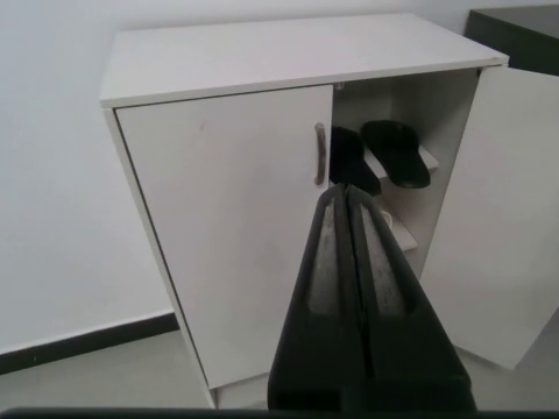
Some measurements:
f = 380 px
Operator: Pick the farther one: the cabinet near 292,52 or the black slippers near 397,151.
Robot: I'd go with the black slippers.
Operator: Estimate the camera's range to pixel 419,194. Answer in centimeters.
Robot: It's roughly 77.4 cm from the lens.
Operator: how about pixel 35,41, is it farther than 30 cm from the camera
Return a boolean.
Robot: True
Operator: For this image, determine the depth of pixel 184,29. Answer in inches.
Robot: Depth: 24.3 in.
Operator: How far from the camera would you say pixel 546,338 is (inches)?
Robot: About 41.1 in.
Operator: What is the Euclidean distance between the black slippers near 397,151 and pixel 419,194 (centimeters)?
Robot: Around 13.0 cm, point to point.
